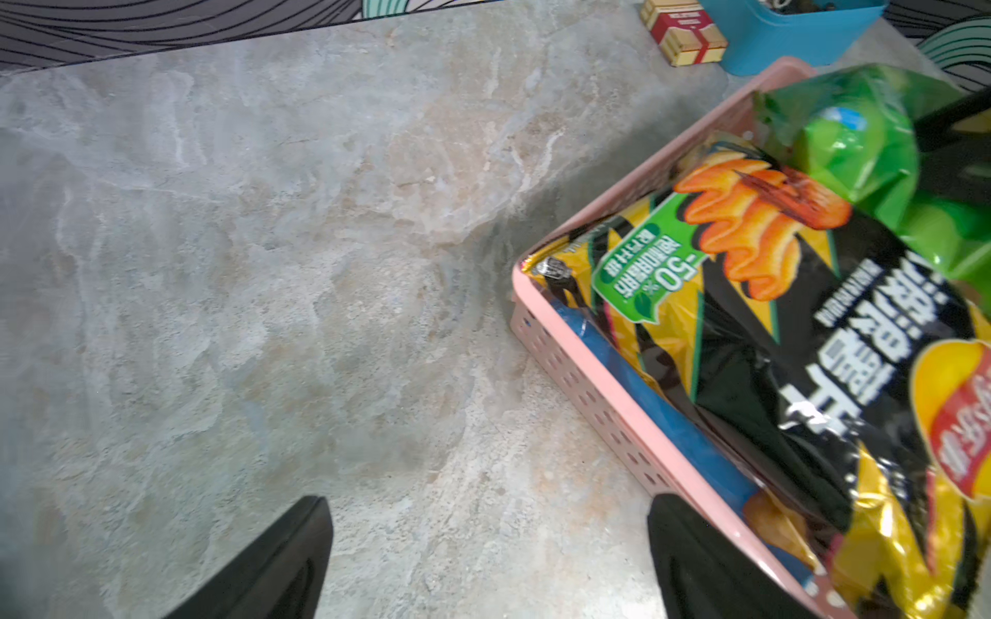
### Measure how far the pink basket located at (631,428) is from the gripper's fingertips. Round it.
I'd put it at 10 centimeters.

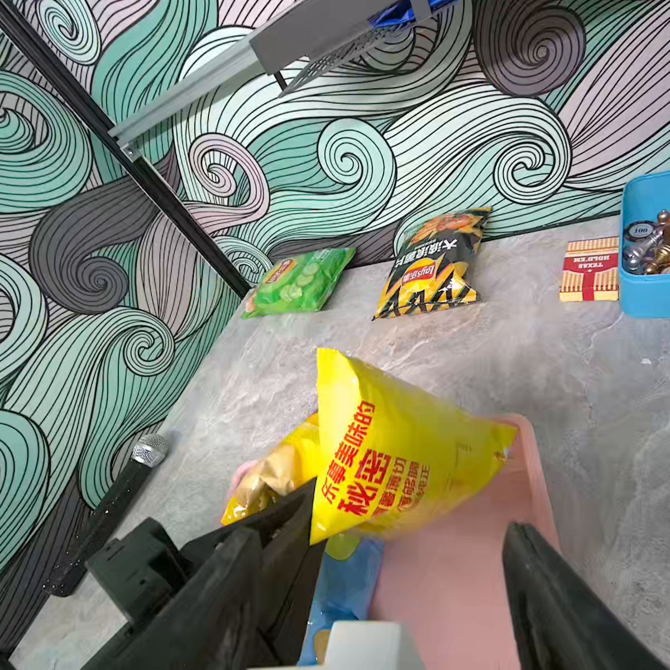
### Measure how far the yellow bag located at (289,466) is from the gripper's fingertips. Round it.
I'd put it at 15 centimeters.

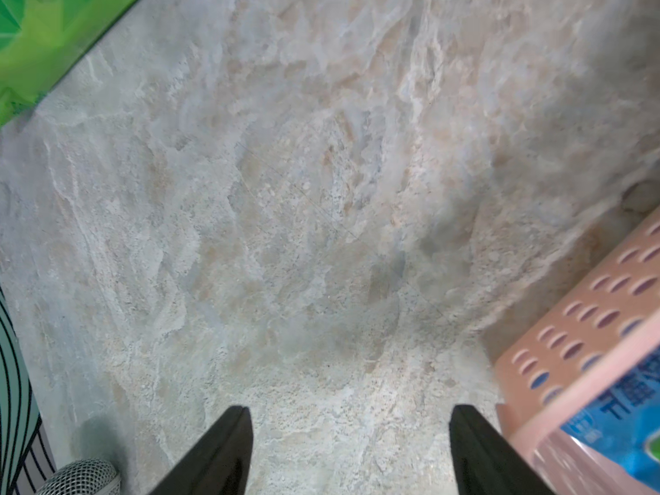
### Measure how far the light green bag located at (18,36) is from the gripper's fingertips. Round it.
I'd put it at 32 centimeters.

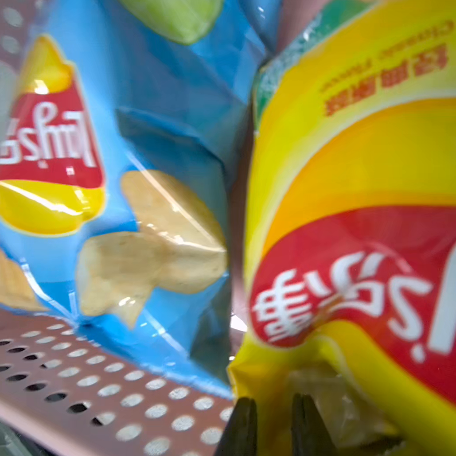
### Measure how far the pink basket located at (129,424) is from the gripper's fingertips. Round it.
I'd put it at 9 centimeters.

